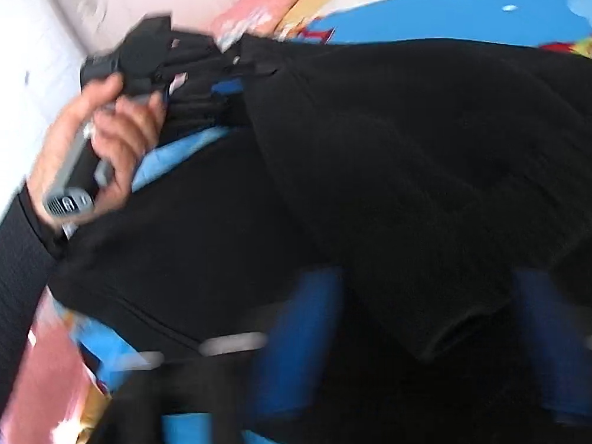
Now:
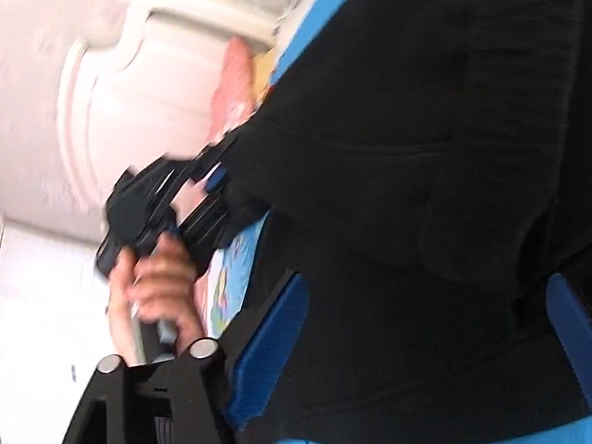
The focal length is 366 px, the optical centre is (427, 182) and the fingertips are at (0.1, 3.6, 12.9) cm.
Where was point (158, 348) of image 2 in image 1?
[87, 181]
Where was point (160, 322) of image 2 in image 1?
[103, 161]
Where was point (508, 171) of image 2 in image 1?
[477, 263]
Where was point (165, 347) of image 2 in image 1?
[93, 185]
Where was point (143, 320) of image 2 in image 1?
[92, 148]
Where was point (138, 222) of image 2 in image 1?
[146, 66]
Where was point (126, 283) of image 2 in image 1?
[99, 104]
